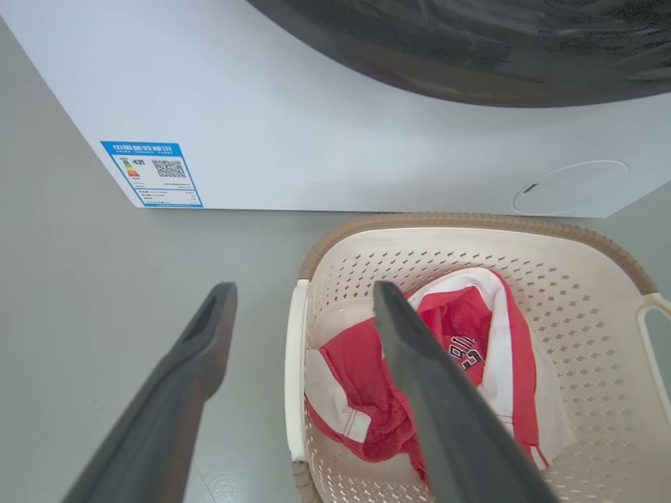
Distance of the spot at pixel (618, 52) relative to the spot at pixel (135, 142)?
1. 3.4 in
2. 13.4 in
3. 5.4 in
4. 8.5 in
2
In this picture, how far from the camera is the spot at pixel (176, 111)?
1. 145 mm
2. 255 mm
2
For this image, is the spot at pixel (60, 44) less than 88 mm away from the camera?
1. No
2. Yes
1
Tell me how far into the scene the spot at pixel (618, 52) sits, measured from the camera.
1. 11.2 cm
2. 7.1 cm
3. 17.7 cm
3
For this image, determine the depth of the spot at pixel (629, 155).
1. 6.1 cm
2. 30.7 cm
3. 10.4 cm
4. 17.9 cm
2
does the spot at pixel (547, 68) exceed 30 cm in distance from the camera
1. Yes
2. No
2
